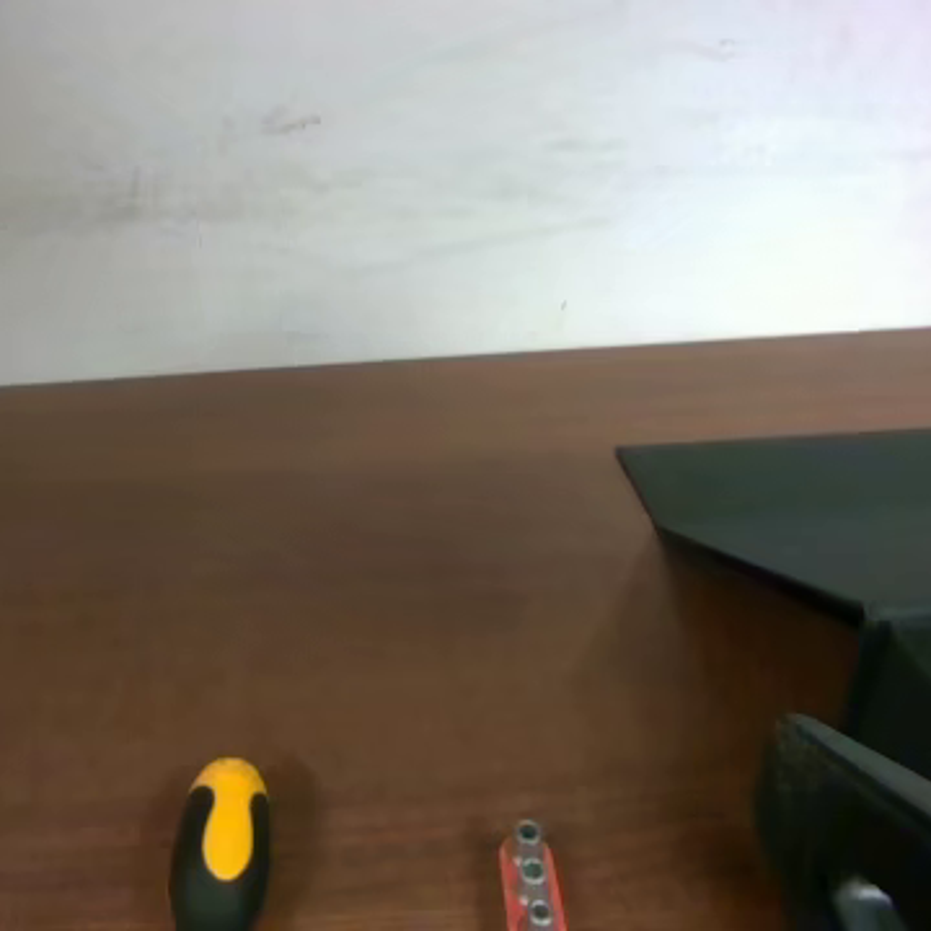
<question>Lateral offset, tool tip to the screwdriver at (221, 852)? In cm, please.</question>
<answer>4.1 centimetres to the left</answer>
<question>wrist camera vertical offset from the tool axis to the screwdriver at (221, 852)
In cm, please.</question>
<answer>13.6 centimetres down</answer>
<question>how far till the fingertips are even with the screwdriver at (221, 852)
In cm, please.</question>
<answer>about 9.9 centimetres</answer>
